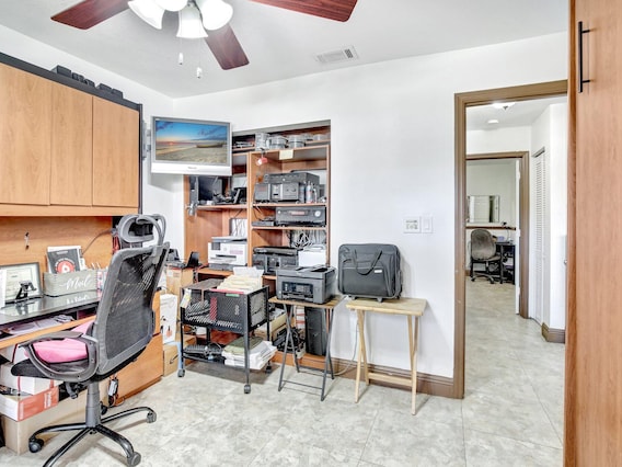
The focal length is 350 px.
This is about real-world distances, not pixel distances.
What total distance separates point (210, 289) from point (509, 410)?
2.34 meters

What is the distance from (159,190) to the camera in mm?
3466

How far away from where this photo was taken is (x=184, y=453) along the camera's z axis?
1914mm

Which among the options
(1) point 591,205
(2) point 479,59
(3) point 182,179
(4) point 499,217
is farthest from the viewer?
(4) point 499,217

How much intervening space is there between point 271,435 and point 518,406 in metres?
1.75

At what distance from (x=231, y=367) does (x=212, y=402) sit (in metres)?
0.53

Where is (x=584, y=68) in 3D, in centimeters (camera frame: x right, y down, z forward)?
(85, -52, 113)

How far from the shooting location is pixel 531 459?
195 centimetres

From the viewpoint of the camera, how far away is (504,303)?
5.56 metres

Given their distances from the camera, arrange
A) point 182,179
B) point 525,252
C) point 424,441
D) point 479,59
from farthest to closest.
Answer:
point 525,252 → point 182,179 → point 479,59 → point 424,441

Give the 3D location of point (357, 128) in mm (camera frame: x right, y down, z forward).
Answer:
(378, -862, 2891)

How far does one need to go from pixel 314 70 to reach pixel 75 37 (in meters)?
1.79

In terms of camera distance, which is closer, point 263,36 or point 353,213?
point 263,36

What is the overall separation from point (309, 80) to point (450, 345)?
246cm

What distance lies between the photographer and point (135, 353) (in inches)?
76.2

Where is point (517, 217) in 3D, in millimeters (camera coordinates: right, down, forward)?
(2789, -216, 4859)

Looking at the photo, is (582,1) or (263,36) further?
(263,36)

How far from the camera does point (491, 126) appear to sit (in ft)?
15.8

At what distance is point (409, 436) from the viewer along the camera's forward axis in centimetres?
213

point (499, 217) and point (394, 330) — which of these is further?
point (499, 217)

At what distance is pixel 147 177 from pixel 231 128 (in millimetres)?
958

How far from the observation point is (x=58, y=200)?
7.39 feet

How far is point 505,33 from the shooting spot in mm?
2395
